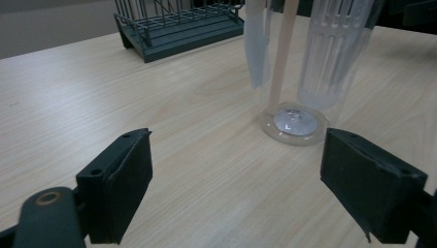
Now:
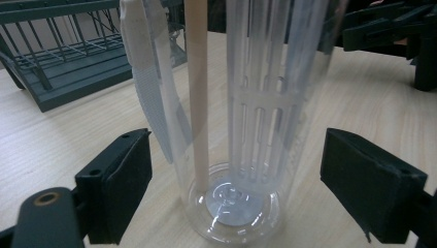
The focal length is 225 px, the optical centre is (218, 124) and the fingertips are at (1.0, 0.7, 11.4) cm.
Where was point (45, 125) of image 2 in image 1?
[149, 71]
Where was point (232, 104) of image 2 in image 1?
[311, 36]
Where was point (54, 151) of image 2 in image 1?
[155, 88]
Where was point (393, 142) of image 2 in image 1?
[434, 108]
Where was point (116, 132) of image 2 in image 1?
[202, 79]
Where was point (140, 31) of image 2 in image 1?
out of view
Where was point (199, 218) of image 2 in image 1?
[269, 129]
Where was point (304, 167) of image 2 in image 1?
[350, 111]
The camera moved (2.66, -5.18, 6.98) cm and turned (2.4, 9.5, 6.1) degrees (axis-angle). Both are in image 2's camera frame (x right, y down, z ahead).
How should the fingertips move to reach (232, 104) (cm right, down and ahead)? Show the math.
Match in image 1: (311, 36)
Lens distortion: small
Without the rotation = (311, 36) rotated by (-2.4, -9.5, -6.1) degrees = (260, 44)
Disparity in y = 44 - 104 = -60 px
Pixels from centre = 44 - 124 = -80 px
Depth = (focal length × move down - pixels from centre × move ahead) / disparity = (225 × (-5.18) - (-80) × 6.98) / (-60) = (-1165.5 - (-558.4)) / (-60) = -607.1 / (-60) = 10.1 cm
Right of the camera = (x - centre x) × depth / focal length = (232 - 218) × 10.1 / 225 = 0.6 cm
Down from the camera = (y - centre y) × depth / focal length = (104 - 124) × 10.1 / 225 = -0.9 cm
From the fingertips = (right, down, depth) - fingertips = (0.6, -0.9, 10.1) - (1.0, 0.7, 11.4) = (-0.4, -1.6, -1.3) cm
Would closing now pinch that exact spot? no
